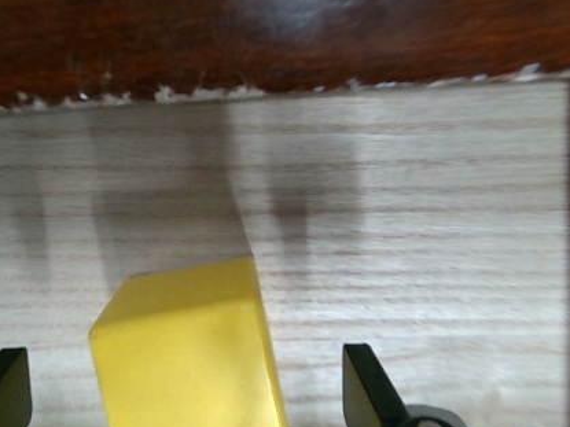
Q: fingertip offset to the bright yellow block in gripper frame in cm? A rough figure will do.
Left 0 centimetres, then up 1 centimetre, then back 2 centimetres

